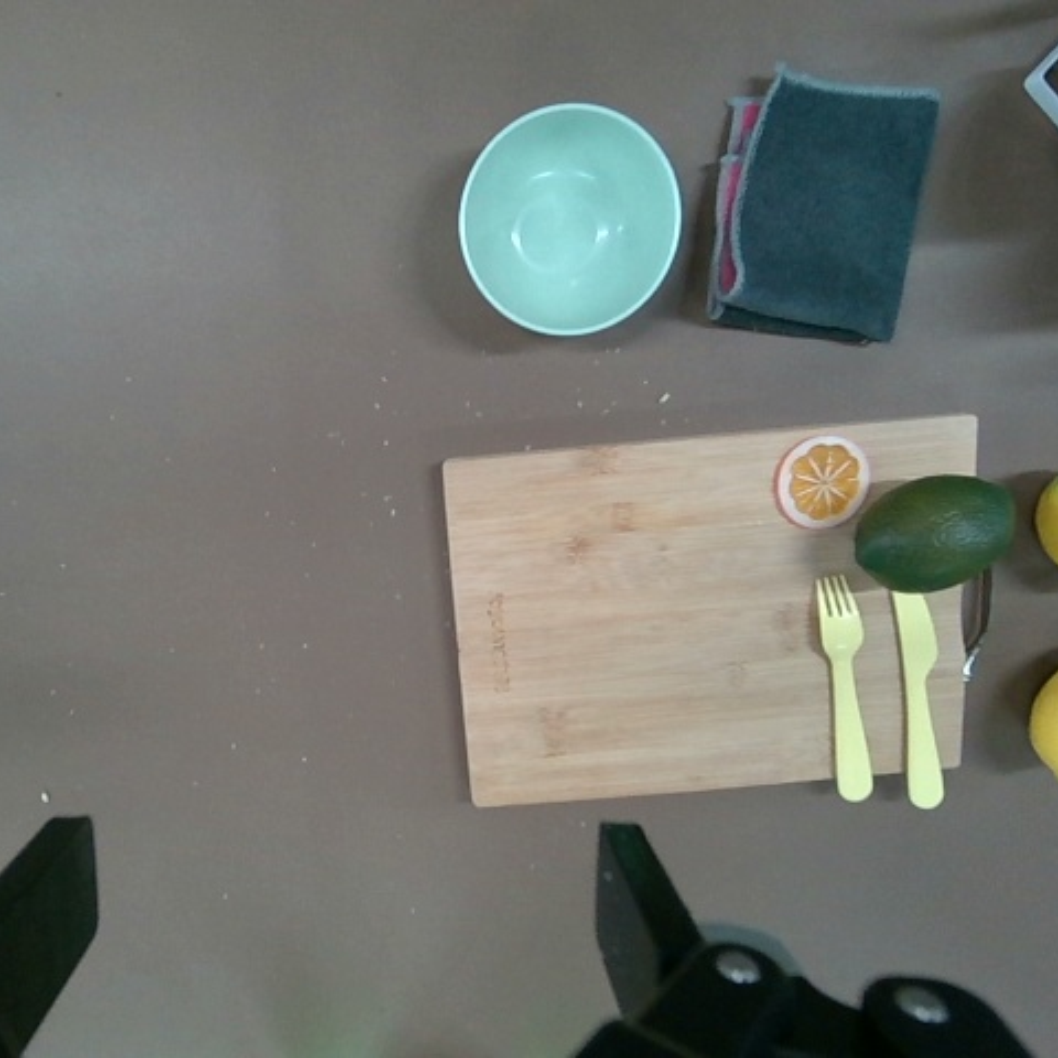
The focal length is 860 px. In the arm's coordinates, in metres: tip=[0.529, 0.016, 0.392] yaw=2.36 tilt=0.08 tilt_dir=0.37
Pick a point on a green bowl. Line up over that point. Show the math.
Green bowl: pixel (569, 208)
Where the gripper would land: (408, 509)
Error right in the image ≈ 0.096 m
Error up in the image ≈ 0.180 m
Image right, in the arm's axes = (cos(yaw), sin(yaw)) = (cos(2.36), sin(2.36)) = (-0.710, 0.704)
Image up, in the arm's axes = (-sin(yaw), cos(yaw)) = (-0.704, -0.710)
Move = error right × image right + error up × image up = 0.096 × (-0.710, 0.704) + 0.180 × (-0.704, -0.710) = (-0.195, -0.060) m
New position = tip + move = (0.529, 0.016) + (-0.195, -0.060) = (0.334, -0.044) m
Distance to move = √((-0.195)² + (-0.060)²) = 0.204 m
Lined up before the move (within 0.02 m)? 0.204 ≥ 0.02, so no
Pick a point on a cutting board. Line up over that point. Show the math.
Cutting board: pixel (633, 578)
Where the gripper would land: (408, 509)
Error right in the image ≈ 0.143 m
Error up in the image ≈ -0.043 m
Image right, in the arm's axes = (cos(yaw), sin(yaw)) = (cos(2.36), sin(2.36)) = (-0.710, 0.704)
Image up, in the arm's axes = (-sin(yaw), cos(yaw)) = (-0.704, -0.710)
Move = error right × image right + error up × image up = 0.143 × (-0.710, 0.704) + (-0.043) × (-0.704, -0.710) = (-0.071, 0.131) m
New position = tip + move = (0.529, 0.016) + (-0.071, 0.131) = (0.458, 0.147) m
Distance to move = √((-0.071)² + 0.131²) = 0.149 m
Lined up before the move (within 0.02 m)? 0.149 ≥ 0.02, so no
